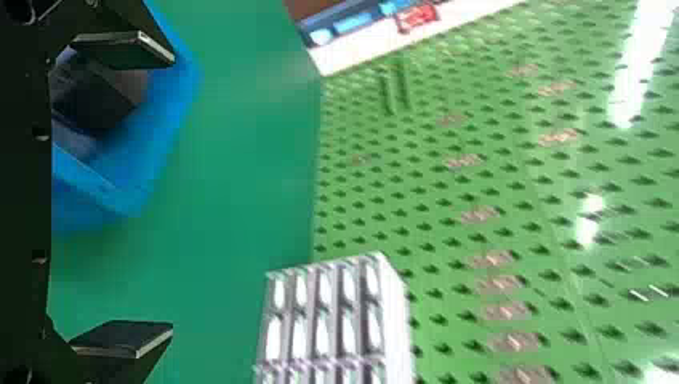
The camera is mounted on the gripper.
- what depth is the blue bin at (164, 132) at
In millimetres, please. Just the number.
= 362
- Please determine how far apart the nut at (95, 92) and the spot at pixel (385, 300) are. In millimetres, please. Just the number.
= 455
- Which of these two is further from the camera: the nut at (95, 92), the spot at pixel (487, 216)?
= spot at pixel (487, 216)
